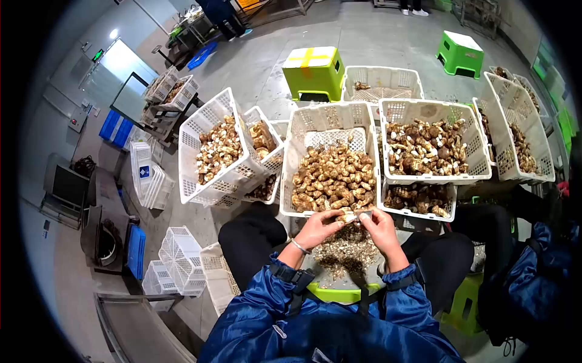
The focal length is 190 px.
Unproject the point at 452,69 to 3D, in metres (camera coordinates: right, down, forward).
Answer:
(1.281, -0.934, 0.955)

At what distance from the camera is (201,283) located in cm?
102.6

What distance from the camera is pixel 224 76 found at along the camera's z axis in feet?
6.338

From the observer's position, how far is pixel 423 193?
2.236 feet

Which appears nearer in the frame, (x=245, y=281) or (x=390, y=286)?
(x=390, y=286)

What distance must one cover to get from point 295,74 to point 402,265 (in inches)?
46.25

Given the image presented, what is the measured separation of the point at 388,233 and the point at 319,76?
1005 mm

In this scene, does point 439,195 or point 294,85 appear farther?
point 294,85

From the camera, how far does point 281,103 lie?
4.464ft

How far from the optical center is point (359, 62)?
51.35 inches

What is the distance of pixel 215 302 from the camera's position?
2.637 ft

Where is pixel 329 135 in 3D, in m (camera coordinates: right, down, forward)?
(0.143, -0.222, 0.905)

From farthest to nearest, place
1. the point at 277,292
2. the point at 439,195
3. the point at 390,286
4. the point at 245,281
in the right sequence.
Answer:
1. the point at 439,195
2. the point at 245,281
3. the point at 277,292
4. the point at 390,286

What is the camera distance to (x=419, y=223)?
30.48 inches

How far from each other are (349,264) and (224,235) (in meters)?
0.606

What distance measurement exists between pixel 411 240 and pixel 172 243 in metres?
1.512

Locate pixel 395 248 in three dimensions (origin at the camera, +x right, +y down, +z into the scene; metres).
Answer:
(0.208, 0.152, 0.352)

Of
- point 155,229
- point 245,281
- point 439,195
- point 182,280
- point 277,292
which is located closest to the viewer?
point 277,292

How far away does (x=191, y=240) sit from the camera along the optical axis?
1.165m

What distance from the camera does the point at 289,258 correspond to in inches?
15.78

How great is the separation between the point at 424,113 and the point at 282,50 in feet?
6.128

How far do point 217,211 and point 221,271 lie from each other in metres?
0.424

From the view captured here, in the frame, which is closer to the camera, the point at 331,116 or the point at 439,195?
the point at 439,195
